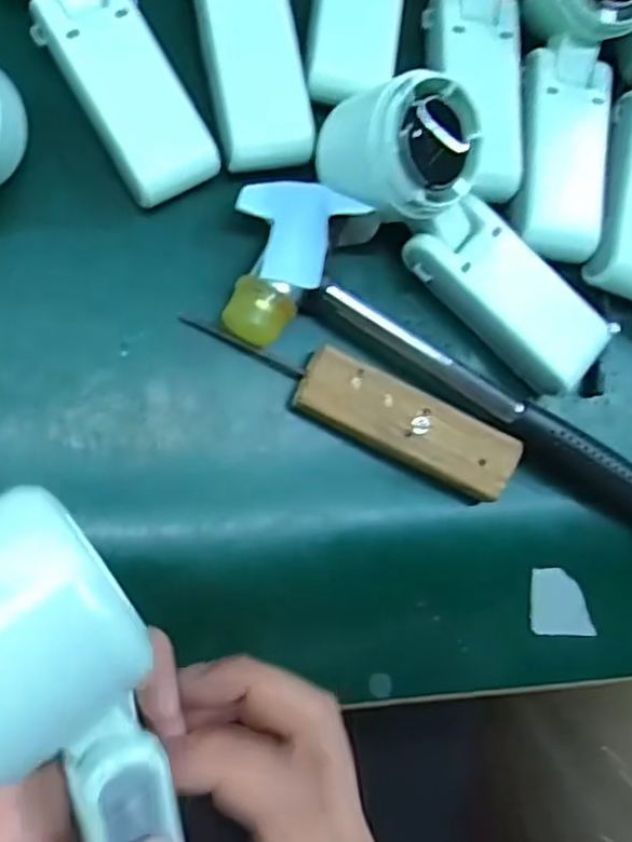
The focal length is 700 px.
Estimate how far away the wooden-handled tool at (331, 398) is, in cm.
31.7
